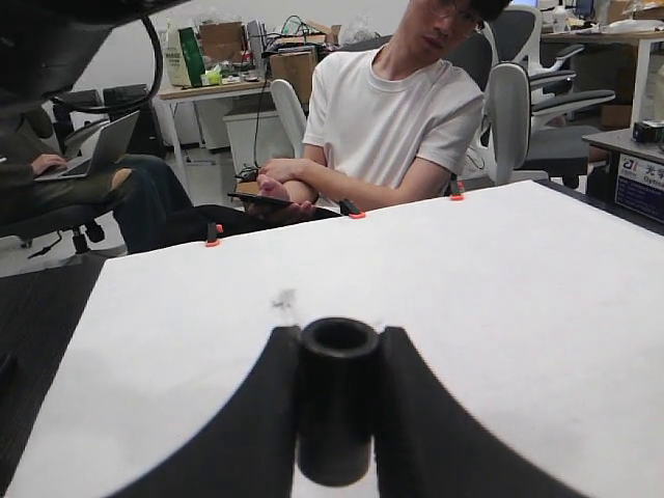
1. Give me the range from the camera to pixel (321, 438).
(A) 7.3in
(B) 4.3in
(B)
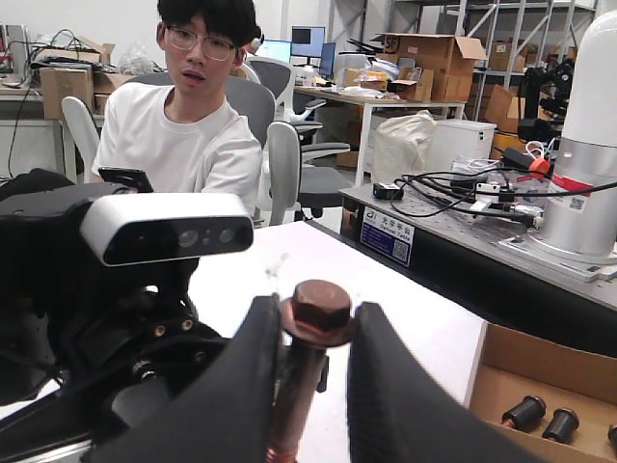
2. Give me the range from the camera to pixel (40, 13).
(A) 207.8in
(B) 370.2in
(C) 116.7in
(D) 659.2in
(C)
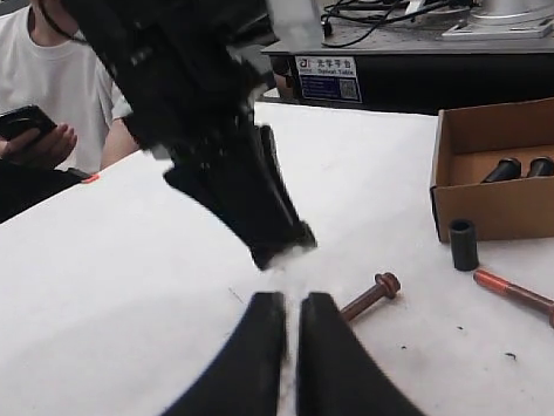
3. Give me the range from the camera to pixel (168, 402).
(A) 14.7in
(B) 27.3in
(A)
